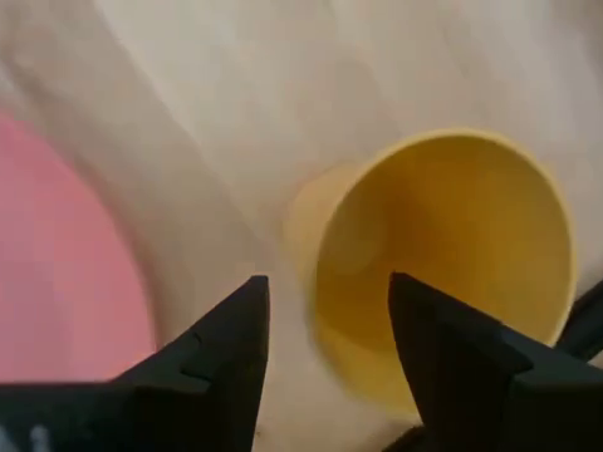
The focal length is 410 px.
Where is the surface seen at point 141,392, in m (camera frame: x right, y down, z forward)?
(-0.014, 0.015, 0.036)

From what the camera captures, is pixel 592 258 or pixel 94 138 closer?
pixel 94 138

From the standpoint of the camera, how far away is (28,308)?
0.198 metres

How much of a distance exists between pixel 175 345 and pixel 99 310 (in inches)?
6.21

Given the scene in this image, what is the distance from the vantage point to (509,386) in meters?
0.060

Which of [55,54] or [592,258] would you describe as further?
[592,258]

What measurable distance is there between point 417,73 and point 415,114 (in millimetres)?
22

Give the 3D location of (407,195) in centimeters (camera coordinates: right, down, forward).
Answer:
(5.3, -1.5, 20.4)

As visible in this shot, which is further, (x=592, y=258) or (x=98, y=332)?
(x=592, y=258)

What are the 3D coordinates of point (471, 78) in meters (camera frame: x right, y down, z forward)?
(0.095, -0.083, 0.229)

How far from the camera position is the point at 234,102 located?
20.0 cm

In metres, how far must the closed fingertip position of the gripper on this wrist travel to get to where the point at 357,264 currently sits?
0.114

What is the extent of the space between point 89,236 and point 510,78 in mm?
244

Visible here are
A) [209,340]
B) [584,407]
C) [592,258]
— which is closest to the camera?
[584,407]

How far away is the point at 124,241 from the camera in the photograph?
0.195 m

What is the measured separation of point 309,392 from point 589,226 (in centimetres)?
21.0

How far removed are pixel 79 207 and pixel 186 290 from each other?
0.212ft

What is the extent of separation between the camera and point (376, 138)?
0.722 feet

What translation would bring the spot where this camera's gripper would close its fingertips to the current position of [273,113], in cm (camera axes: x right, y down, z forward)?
(-2.3, -7.5, 9.6)

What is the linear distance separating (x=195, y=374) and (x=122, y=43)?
7.04 inches

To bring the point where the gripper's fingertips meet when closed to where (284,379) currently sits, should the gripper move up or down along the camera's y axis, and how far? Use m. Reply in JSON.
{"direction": "down", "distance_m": 0.067}

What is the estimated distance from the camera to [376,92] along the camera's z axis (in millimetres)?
217

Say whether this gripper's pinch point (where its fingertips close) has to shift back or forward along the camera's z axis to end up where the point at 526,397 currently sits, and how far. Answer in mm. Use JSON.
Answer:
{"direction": "back", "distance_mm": 53}

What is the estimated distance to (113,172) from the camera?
191 mm

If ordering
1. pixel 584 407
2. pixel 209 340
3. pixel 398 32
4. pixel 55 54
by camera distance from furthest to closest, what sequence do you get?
1. pixel 398 32
2. pixel 55 54
3. pixel 209 340
4. pixel 584 407

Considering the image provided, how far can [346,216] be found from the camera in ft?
0.710

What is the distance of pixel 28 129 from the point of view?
0.180 metres
